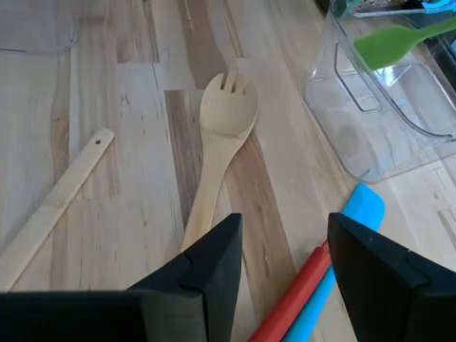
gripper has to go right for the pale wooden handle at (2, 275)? no
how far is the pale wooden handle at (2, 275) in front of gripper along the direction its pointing 7.8 centimetres
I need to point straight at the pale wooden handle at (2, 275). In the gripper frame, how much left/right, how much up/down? 19.1 centimetres left; 8.8 centimetres down
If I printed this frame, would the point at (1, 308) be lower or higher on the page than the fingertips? lower
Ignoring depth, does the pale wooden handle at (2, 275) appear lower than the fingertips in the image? yes
